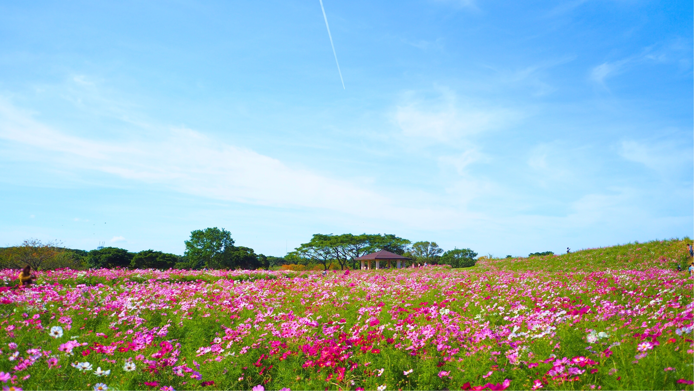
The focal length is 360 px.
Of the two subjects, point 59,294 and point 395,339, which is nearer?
point 395,339

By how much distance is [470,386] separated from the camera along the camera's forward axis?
12.9 feet

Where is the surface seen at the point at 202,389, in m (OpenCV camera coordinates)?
(-1.72, 2.32, 4.25)

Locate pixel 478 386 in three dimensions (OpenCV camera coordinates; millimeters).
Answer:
(1276, 1850, 3443)

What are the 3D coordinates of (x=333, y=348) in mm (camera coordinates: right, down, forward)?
(-177, 2077, 4832)

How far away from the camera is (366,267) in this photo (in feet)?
162

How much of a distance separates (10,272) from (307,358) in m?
14.8

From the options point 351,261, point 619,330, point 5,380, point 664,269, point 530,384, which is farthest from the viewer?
point 351,261

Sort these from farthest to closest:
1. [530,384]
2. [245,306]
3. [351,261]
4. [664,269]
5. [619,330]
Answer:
[351,261], [664,269], [245,306], [619,330], [530,384]

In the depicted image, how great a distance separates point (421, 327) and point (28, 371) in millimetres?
4925

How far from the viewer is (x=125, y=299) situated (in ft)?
25.3

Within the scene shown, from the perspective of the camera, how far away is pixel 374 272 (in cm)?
2433

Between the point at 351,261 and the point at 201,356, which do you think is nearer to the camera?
the point at 201,356

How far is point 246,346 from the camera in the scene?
17.2 feet

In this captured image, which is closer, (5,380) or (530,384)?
(5,380)

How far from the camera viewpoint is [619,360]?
12.6 ft

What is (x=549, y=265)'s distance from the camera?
2220 cm

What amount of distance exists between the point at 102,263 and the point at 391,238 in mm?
40735

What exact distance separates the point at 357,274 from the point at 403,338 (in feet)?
46.9

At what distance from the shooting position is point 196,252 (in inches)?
1916

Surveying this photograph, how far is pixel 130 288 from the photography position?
10992mm

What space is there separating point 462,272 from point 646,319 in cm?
1398

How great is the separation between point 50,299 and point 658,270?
68.5 feet
